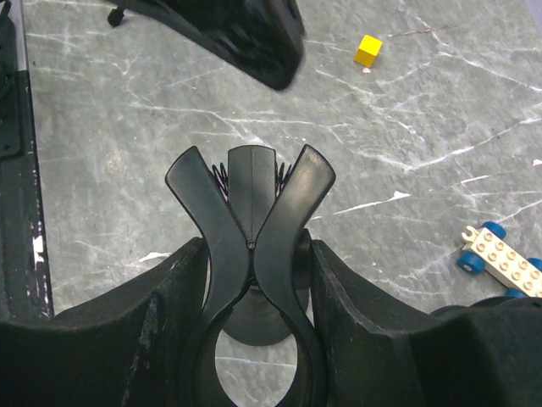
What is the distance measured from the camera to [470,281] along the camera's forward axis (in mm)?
431

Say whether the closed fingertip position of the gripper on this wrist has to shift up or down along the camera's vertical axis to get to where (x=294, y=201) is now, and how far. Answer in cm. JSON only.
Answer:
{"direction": "up", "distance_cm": 1.9}

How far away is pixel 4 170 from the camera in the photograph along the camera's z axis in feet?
1.420

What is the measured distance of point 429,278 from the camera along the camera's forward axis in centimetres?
42.9

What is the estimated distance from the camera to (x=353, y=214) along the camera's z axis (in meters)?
0.444

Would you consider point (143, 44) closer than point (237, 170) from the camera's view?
No

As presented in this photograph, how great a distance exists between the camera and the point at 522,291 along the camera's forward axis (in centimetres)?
40.4

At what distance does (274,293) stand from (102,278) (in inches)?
14.10

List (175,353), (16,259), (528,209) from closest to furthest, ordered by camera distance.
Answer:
1. (175,353)
2. (16,259)
3. (528,209)

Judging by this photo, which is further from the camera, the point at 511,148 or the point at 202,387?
the point at 511,148

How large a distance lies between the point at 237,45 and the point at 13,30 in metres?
0.558

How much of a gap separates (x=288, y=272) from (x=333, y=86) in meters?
0.420

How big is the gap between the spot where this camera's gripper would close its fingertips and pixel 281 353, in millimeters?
290

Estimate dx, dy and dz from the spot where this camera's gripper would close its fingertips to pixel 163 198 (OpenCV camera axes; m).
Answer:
(-0.123, -0.023, 0.287)

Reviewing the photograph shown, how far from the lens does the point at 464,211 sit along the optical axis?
1.483 feet

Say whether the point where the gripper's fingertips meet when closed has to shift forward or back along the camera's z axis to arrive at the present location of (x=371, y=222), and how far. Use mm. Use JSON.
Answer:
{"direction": "forward", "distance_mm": 293}

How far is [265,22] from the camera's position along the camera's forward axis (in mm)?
66

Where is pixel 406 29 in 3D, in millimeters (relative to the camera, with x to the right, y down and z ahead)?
(191, -246, 515)

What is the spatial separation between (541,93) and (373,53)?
0.247 m

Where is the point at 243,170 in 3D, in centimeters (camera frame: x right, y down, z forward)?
(-0.9, -1.0, 11.6)

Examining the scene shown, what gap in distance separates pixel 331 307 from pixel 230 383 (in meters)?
0.344

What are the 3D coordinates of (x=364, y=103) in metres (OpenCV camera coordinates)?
(0.123, -0.131, 0.482)

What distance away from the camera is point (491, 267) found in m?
0.412

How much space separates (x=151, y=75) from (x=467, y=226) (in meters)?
0.433

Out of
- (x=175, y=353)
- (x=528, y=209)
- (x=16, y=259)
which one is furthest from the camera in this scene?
(x=528, y=209)

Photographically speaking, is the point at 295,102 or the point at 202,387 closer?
the point at 202,387

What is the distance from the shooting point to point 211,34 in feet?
0.246
